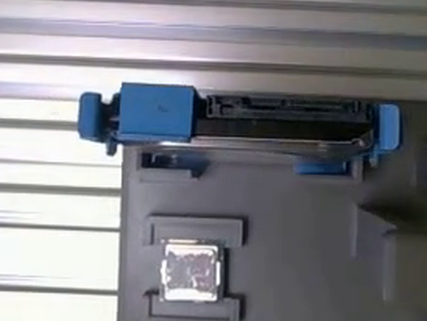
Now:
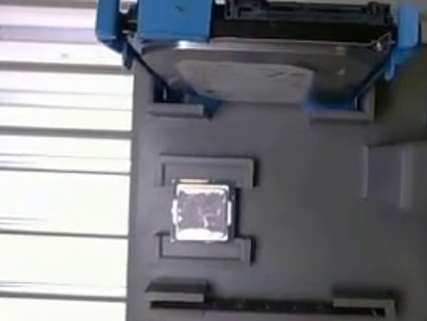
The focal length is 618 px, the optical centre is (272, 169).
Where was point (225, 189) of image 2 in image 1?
[214, 250]
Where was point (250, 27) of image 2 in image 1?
[231, 125]
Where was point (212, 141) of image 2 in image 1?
[201, 200]
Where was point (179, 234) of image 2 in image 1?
[168, 294]
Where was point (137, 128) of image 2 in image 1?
[127, 189]
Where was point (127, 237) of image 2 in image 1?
[116, 294]
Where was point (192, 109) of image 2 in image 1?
[180, 173]
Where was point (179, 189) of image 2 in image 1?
[168, 249]
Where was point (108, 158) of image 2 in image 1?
[98, 214]
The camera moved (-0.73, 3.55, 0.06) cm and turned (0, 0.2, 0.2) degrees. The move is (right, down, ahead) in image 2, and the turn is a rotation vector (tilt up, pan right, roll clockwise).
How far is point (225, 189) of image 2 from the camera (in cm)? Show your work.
Match in image 1: (214, 250)
Lens distortion: small
Corrected for the turn = (214, 250) rotated by (0, -0.2, -0.2) degrees = (212, 250)
Shift in y = 250 - 189 = 61 px
Pixels from centre = 250 - 169 = 81 px
Depth = (focal length × move down - pixels from centre × move ahead) / shift = (618 × 3.55 - 81 × 0.06) / 61 = (2193.9 - 4.86) / 61 = 2189.04 / 61 = 35.9 cm
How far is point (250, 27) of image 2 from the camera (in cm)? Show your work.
Match in image 1: (231, 125)
Lens distortion: small
Corrected for the turn = (231, 125) rotated by (0, -0.2, -0.2) degrees = (229, 125)
Shift in y = 125 - 27 = 98 px
Pixels from centre = 125 - 169 = -44 px
Depth = (focal length × move down - pixels from centre × move ahead) / shift = (618 × 3.55 - (-44) × 0.06) / 98 = (2193.9 - (-2.64)) / 98 = 2196.54 / 98 = 22.4 cm
